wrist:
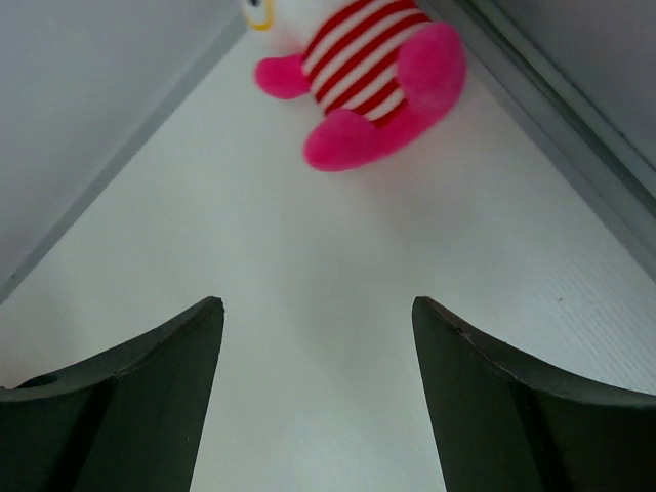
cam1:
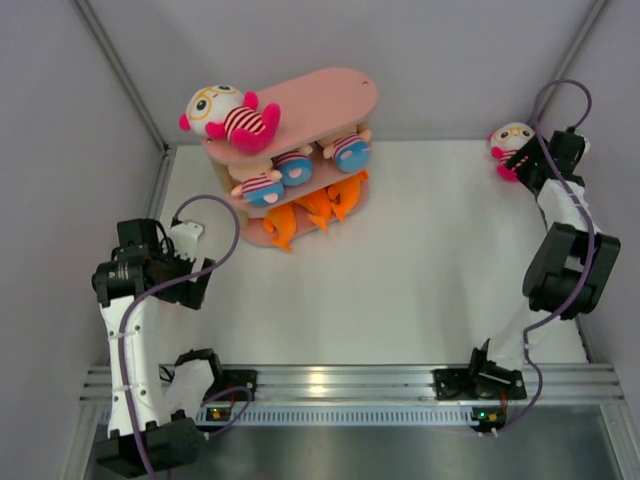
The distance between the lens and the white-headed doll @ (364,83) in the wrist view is 23.0 cm.
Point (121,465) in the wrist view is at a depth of 7.4 cm.
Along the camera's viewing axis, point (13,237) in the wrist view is 43.3 cm out.
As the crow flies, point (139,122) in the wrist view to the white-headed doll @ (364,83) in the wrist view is 25.5 cm.
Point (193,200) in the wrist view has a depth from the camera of 35.6 cm.
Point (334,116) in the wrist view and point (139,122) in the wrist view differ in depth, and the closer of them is point (334,116) in the wrist view.
